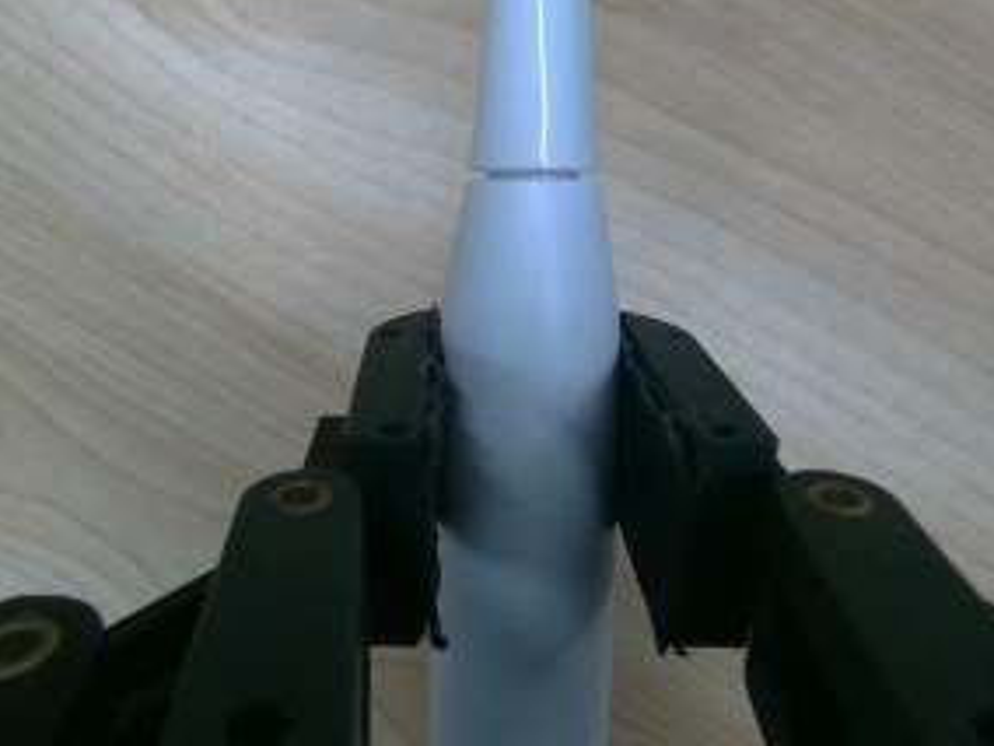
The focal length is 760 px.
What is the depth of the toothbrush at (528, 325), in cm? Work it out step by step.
Real span ~ 2.1 cm
Endpoints: (442, 323), (617, 328)
Apparent span = sqrt((617 - 442)**2 + (328 - 323)**2) = 175 px
Distance from the camera = focal length * real span / apparent span = 760 * 2.1 / 175 = 9.1 cm
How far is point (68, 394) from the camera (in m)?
0.144
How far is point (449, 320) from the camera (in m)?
0.092
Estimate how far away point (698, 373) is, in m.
0.085
